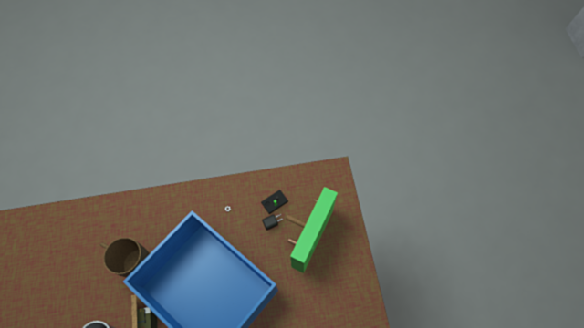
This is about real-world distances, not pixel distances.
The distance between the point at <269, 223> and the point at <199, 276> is 0.23m.
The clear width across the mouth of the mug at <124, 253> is 0.09m.
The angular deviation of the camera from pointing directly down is 24°.
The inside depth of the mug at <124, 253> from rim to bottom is 0.11m.
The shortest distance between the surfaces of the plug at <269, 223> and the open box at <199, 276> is 0.10m.
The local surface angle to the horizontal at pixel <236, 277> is 0°.
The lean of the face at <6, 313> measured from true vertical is 90°.
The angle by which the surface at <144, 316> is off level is 0°.
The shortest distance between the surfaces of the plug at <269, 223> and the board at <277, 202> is 0.01m.
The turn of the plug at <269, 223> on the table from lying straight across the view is 26°.
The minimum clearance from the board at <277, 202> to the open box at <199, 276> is 0.14m.
